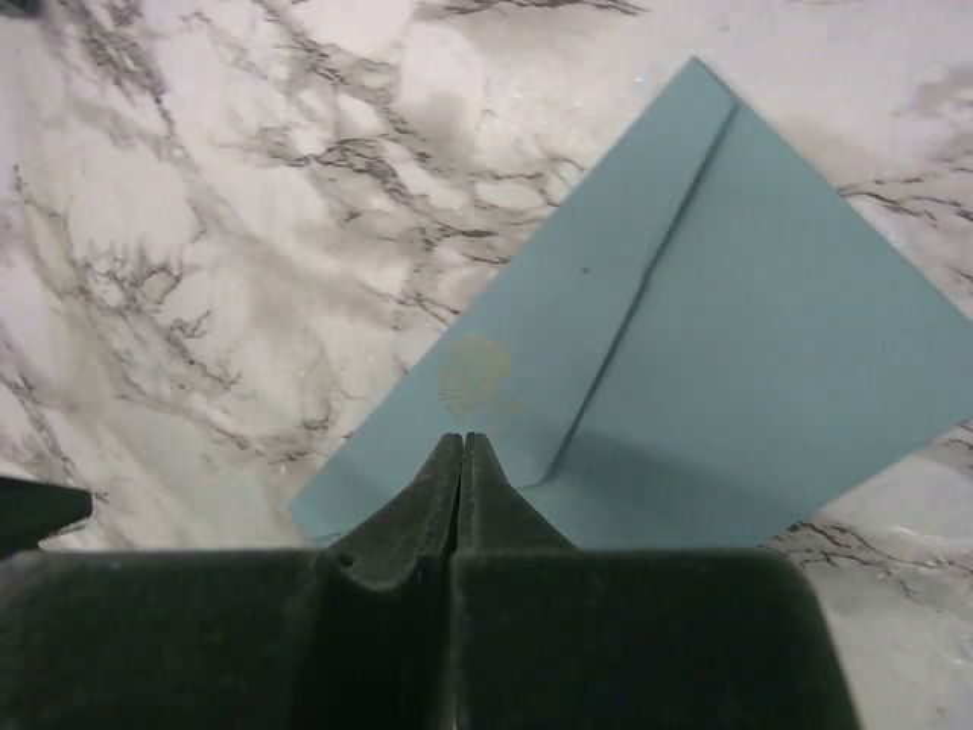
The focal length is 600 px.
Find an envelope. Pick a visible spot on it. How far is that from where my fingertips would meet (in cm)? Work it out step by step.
Where the fingertips would meet: at (467, 447), depth ≈ 14.9 cm
Envelope: at (704, 353), depth ≈ 16.3 cm
Forward = object depth − fingertip depth = 16.3 − 14.9 = 1.4 cm
Right of the fingertips ≈ 6.4 cm
Down from the fingertips ≈ -2.4 cm
Distance = √(forward² + right² + down²) = √(1.4² + 6.4² + (-2.4)²) = 7.0 cm
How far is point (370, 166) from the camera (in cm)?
21.0
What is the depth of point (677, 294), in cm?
16.5
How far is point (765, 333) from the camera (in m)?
0.155
